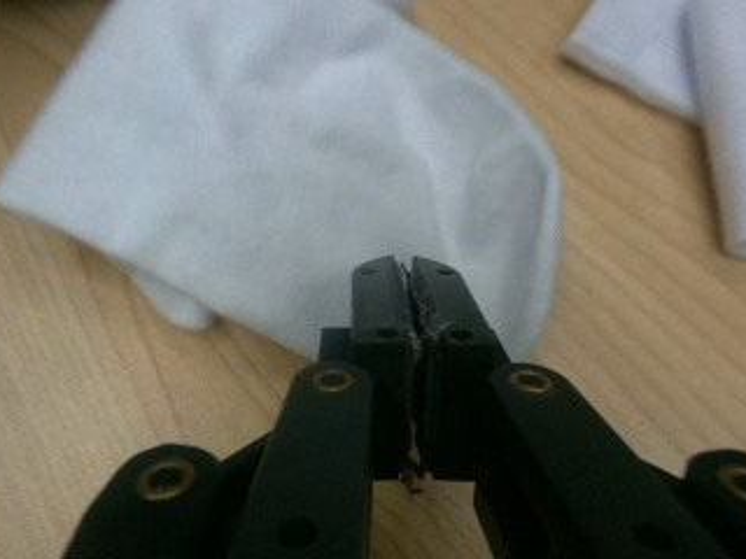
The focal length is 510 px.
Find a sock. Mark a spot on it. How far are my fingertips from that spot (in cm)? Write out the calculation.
Where the fingertips would meet: pixel (391, 308), depth: about 11.2 cm
Sock: pixel (304, 152), depth: about 11.9 cm
Ahead = object depth - fingertip depth = 11.9 - 11.2 = 0.7 cm
Right of the fingertips: about -2.0 cm
Down from the fingertips: about -3.6 cm
Distance = sqrt(ahead^2 + right^2 + down^2) = sqrt(0.7^2 + (-2.0)^2 + (-3.6)^2) = 4.2 cm
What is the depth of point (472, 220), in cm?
11.6
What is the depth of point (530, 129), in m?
0.139
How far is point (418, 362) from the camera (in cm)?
8.5
